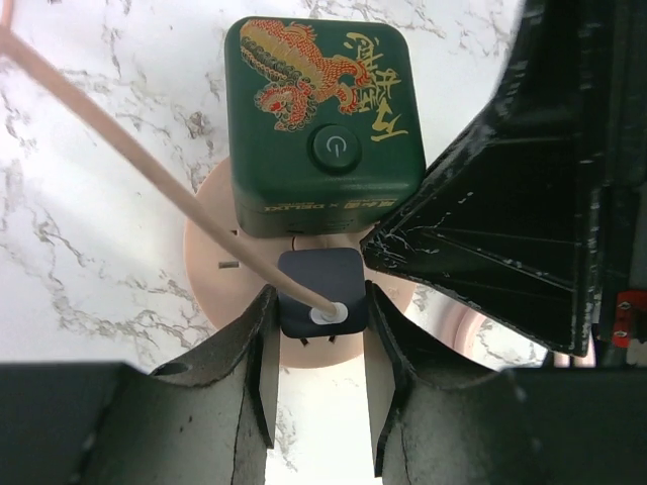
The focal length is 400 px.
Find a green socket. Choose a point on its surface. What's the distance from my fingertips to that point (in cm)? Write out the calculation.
Where the fingertips would meet: at (324, 293), depth ≈ 14.9 cm
Green socket: at (321, 111), depth ≈ 11.1 cm
Ahead = object depth - fingertip depth = 11.1 - 14.9 = -3.8 cm
Right of the fingertips ≈ 0.0 cm
Down from the fingertips ≈ -5.6 cm
Distance = √(ahead² + right² + down²) = √((-3.8)² + 0.0² + (-5.6)²) = 6.8 cm
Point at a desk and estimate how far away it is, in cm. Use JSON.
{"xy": [91, 253], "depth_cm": 17.1}
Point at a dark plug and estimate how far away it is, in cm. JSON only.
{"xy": [320, 291], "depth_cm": 12.7}
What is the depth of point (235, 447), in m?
0.068
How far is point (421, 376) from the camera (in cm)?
6.8
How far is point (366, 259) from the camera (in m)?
0.151
